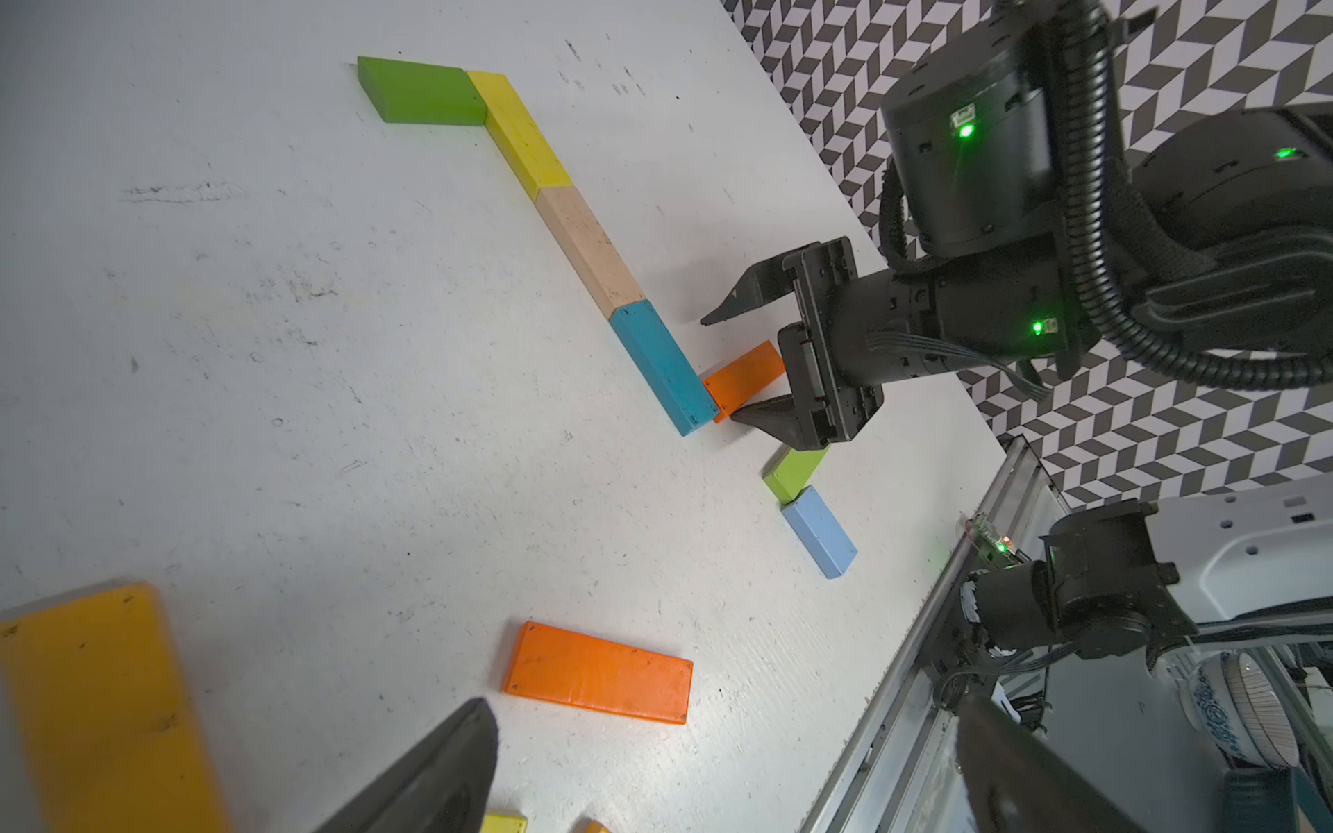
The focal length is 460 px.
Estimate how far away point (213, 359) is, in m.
0.19
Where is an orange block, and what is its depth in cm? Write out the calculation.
Position in the image: (571, 669)
Opposite edges: (513, 655), (688, 699)
Span in pixels = √((688 - 513)² + (699 - 655)²) = 180 px
Physical span ≈ 9.0 cm
Distance from the camera = focal length × physical span / span in pixels = 460 × 9.0 / 180 = 23.0 cm
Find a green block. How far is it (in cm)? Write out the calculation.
Position in the image: (418, 94)
Opposite edges: (417, 123), (424, 64)
Span in pixels = √((424 - 417)² + (123 - 64)²) = 59 px
Physical span ≈ 3.7 cm
Distance from the camera = focal length × physical span / span in pixels = 460 × 3.7 / 59 = 28.8 cm
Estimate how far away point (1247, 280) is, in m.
0.16
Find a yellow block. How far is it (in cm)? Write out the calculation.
Position in the image: (525, 148)
Opposite edges: (477, 71), (549, 186)
Span in pixels = √((549 - 477)² + (186 - 71)²) = 136 px
Physical span ≈ 8.9 cm
Distance from the camera = focal length × physical span / span in pixels = 460 × 8.9 / 136 = 30.1 cm
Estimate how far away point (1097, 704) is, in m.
0.45
